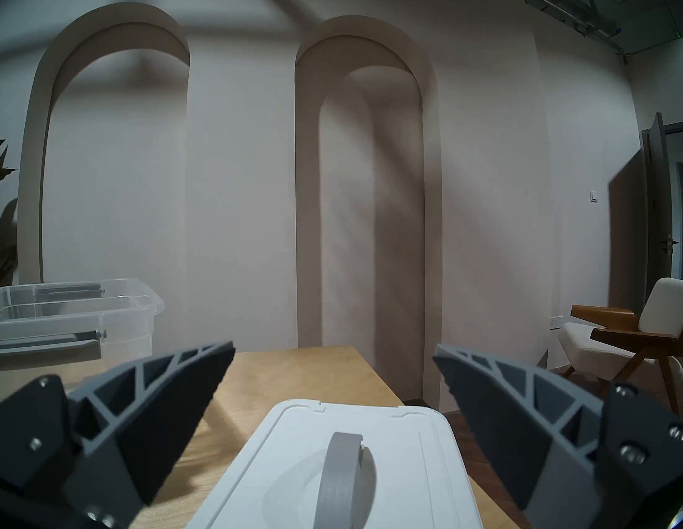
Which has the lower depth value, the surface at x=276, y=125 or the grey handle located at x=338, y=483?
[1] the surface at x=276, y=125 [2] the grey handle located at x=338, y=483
2
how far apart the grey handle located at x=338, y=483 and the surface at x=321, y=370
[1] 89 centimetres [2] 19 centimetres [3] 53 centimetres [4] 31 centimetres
4
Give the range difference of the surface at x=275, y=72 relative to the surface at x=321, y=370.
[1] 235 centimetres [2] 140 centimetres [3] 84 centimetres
3
